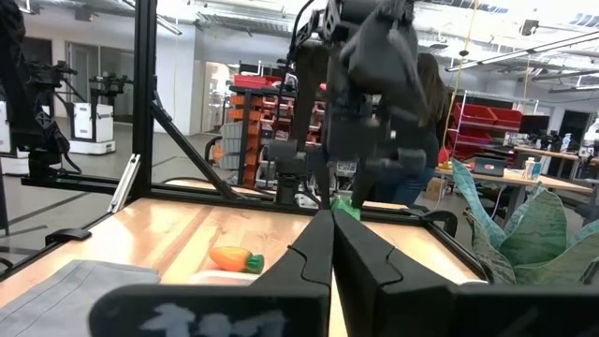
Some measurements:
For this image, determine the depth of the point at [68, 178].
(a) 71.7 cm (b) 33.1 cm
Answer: a
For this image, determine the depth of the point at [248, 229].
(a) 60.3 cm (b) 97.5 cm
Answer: a
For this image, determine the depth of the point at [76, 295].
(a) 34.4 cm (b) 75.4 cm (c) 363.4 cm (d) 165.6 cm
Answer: a
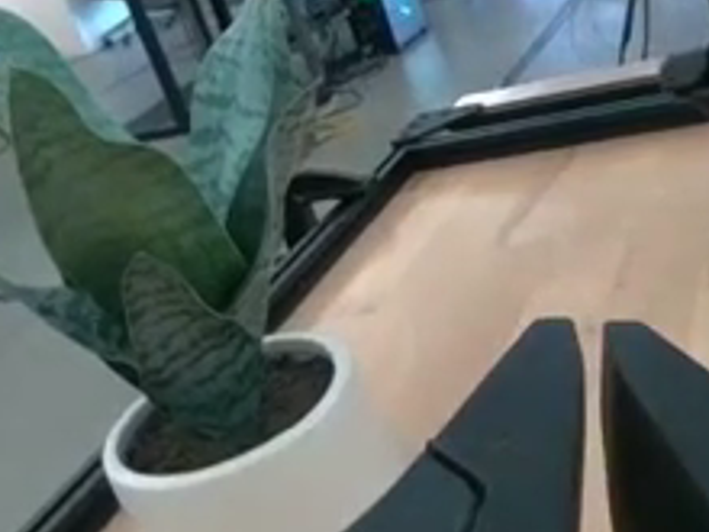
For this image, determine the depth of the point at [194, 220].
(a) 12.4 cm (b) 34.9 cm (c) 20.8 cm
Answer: b
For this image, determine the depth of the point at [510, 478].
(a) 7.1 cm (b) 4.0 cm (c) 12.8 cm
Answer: a
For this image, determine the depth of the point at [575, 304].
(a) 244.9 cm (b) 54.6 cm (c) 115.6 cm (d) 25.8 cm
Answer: b
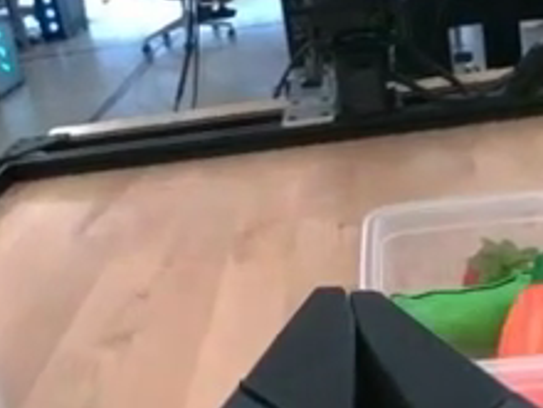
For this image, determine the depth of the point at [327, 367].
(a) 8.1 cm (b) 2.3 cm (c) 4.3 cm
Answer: a
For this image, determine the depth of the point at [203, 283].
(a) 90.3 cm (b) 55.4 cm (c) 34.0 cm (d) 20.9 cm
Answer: b
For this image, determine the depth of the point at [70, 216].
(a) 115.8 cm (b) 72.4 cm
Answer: b
